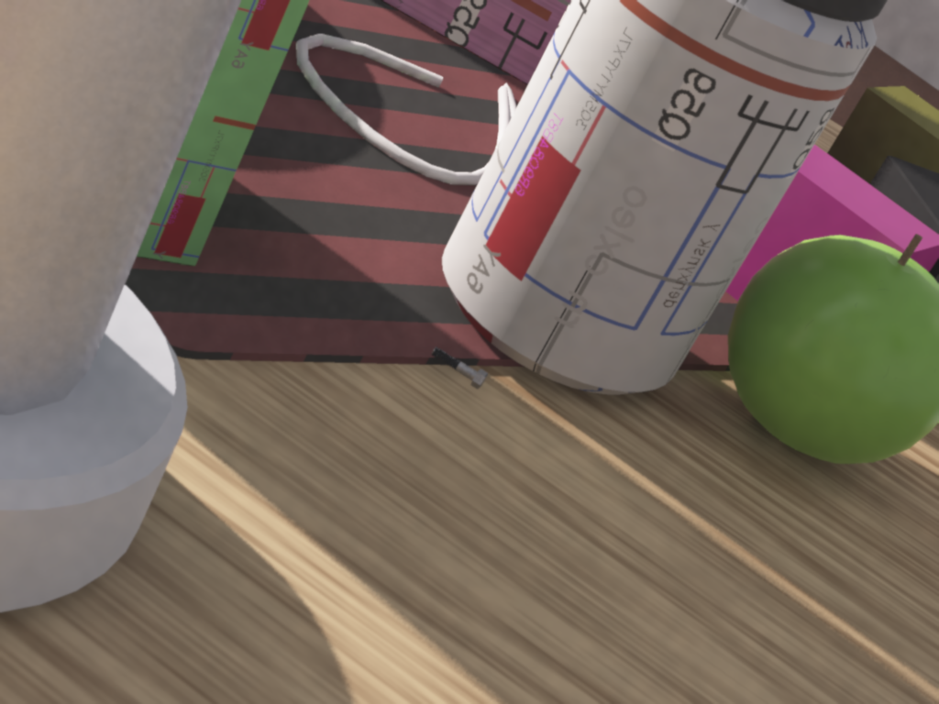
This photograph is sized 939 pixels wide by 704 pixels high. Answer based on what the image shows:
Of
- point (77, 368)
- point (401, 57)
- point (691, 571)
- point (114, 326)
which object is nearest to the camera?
point (77, 368)

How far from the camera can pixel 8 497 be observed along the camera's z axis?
0.334 metres

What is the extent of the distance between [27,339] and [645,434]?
23.5 cm

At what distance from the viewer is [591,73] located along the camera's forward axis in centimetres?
48.9

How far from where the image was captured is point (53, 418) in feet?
1.167

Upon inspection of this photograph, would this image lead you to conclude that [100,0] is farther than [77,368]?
No

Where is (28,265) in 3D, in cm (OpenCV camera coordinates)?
(-8.0, -1.6, 33.0)

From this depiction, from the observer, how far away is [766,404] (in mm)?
543

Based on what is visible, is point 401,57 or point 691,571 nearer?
point 691,571

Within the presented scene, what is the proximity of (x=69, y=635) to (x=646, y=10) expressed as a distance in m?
0.225

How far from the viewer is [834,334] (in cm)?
52.6

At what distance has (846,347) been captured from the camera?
20.63 inches

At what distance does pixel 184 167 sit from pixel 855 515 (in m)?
0.227

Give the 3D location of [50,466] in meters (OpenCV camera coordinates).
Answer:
(-0.079, 0.022, 0.343)

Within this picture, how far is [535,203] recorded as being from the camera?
0.506 meters

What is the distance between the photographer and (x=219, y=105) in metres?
0.462

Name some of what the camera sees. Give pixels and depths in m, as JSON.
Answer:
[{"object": "bolt", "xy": [461, 368], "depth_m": 0.504}]

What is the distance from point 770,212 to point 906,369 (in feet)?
0.203
